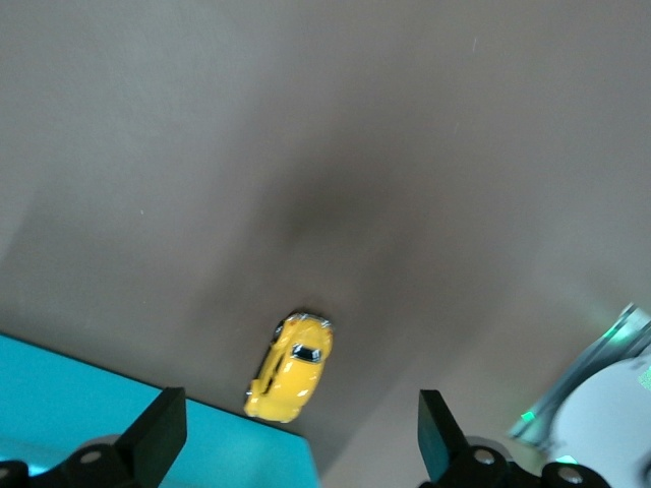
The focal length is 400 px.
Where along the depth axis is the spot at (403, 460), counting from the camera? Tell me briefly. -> Approximately 437 millimetres.
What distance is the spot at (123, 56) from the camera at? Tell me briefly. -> Around 242 millimetres.
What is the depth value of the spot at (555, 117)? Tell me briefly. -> Estimated at 317 millimetres.
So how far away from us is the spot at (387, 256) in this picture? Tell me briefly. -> 334 millimetres or so.
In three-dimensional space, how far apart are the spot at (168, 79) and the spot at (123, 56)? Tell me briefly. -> Somewhere around 28 millimetres.
